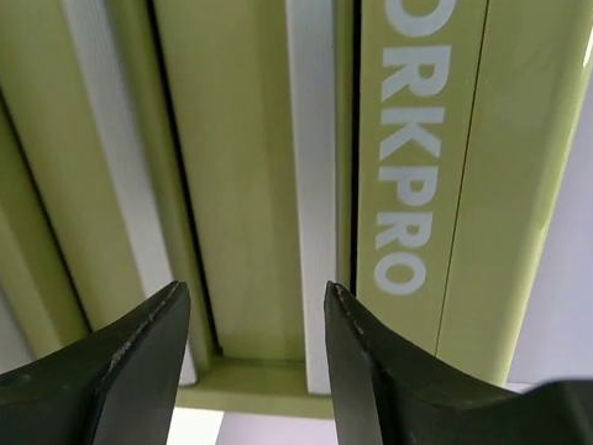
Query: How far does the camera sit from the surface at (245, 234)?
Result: Approximately 17.7 cm.
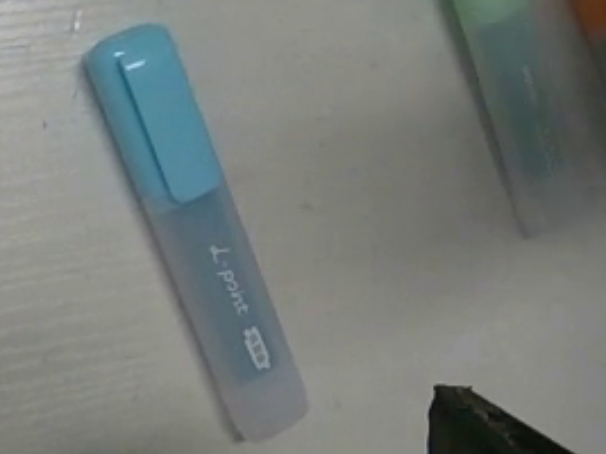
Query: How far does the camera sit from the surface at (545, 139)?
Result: Approximately 29.7 cm.
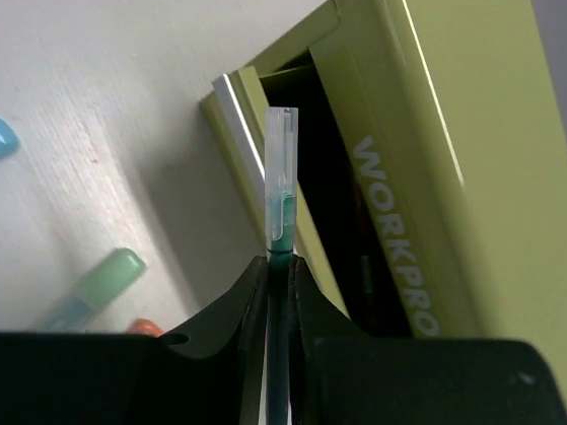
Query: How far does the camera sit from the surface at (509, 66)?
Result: Approximately 22.8 cm.
